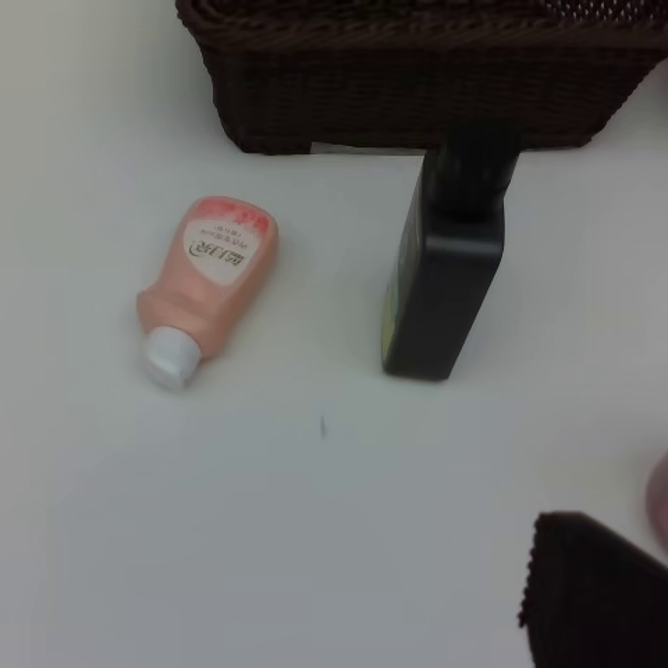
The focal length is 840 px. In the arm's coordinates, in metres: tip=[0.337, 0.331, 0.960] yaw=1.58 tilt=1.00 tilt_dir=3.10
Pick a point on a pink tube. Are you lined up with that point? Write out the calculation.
Pink tube: at (209, 285)
Spot straight below the gripper: below the image
Gap right in the image ≈ 0.005 m
Gap up in the image ≈ 0.218 m
Image right, in the arm's axes = (cos(yaw), sin(yaw)) = (cos(1.58), sin(1.58)) = (-0.009, 1.000)
Image up, in the arm's axes = (-sin(yaw), cos(yaw)) = (-1.000, -0.009)
Move = gap right × image right + gap up × image up = 0.005 × (-0.009, 1.000) + 0.218 × (-1.000, -0.009) = (-0.218, 0.003) m
New position = tip + move = (0.337, 0.331) + (-0.218, 0.003) = (0.119, 0.334) m
Distance to move = √((-0.218)² + 0.003²) = 0.218 m
Lined up (within 0.02 m)? 0.218 ≥ 0.02, so no
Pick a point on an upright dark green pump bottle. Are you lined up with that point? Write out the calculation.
Upright dark green pump bottle: at (444, 280)
Spot straight below the gripper: below the image
Gap right in the image ≈ 0.102 m
Gap up in the image ≈ 0.177 m
Image right, in the arm's axes = (cos(yaw), sin(yaw)) = (cos(1.58), sin(1.58)) = (-0.009, 1.000)
Image up, in the arm's axes = (-sin(yaw), cos(yaw)) = (-1.000, -0.009)
Move = gap right × image right + gap up × image up = 0.102 × (-0.009, 1.000) + 0.177 × (-1.000, -0.009) = (-0.178, 0.100) m
New position = tip + move = (0.337, 0.331) + (-0.178, 0.100) = (0.159, 0.431) m
Distance to move = √((-0.178)² + 0.100²) = 0.204 m
Lined up (within 0.02 m)? 0.204 ≥ 0.02, so no
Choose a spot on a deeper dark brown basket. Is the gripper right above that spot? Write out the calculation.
Deeper dark brown basket: at (418, 96)
Spot straight below the gripper: below the image
Gap right in the image ≈ 0.123 m
Gap up in the image ≈ 0.344 m
Image right, in the arm's axes = (cos(yaw), sin(yaw)) = (cos(1.58), sin(1.58)) = (-0.009, 1.000)
Image up, in the arm's axes = (-sin(yaw), cos(yaw)) = (-1.000, -0.009)
Move = gap right × image right + gap up × image up = 0.123 × (-0.009, 1.000) + 0.344 × (-1.000, -0.009) = (-0.345, 0.120) m
New position = tip + move = (0.337, 0.331) + (-0.345, 0.120) = (-0.008, 0.451) m
Distance to move = √((-0.345)² + 0.120²) = 0.365 m
Lined up (within 0.02 m)? 0.365 ≥ 0.02, so no
